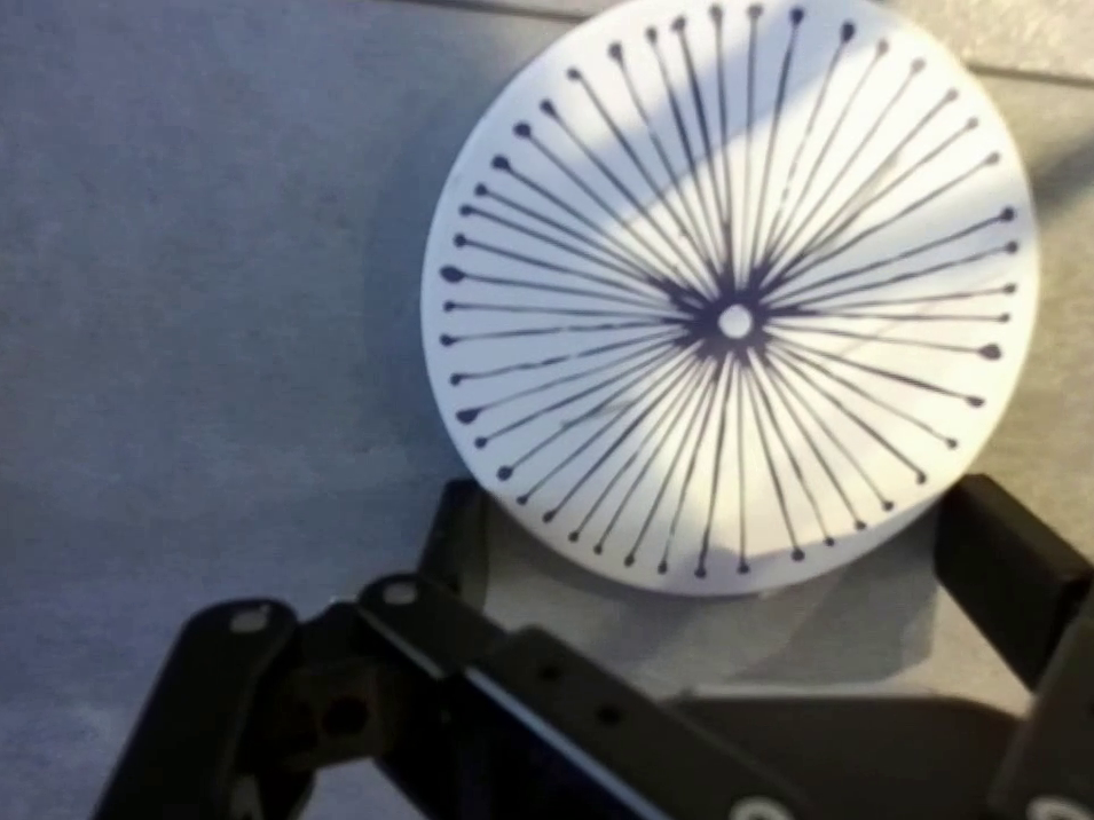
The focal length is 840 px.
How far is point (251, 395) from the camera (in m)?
0.152
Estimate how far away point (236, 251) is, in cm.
14.4
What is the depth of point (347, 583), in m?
0.163
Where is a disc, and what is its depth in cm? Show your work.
Position in the image: (727, 285)
Edge pixels: (422, 296), (1036, 296)
Size in pixels = 1036 - 422 = 614 px
Physical size ≈ 10.1 cm
Distance = focal length · physical size / size in pixels = 840 · 10.1 / 614 = 13.8 cm
